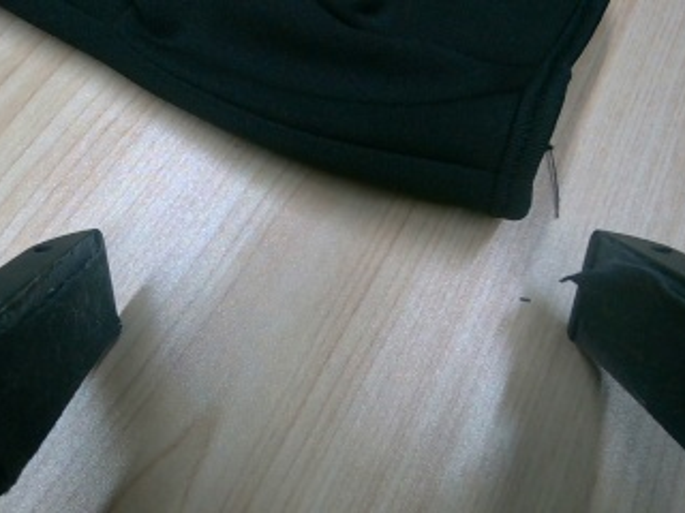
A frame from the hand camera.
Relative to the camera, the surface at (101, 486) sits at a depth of 3.2 in.
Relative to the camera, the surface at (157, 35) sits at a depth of 4.6 in.
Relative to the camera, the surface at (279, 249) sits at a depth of 4.0 in.
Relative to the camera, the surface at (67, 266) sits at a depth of 2.7 in.
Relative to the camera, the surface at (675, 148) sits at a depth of 4.7 in.
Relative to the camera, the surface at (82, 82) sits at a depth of 4.5 in.
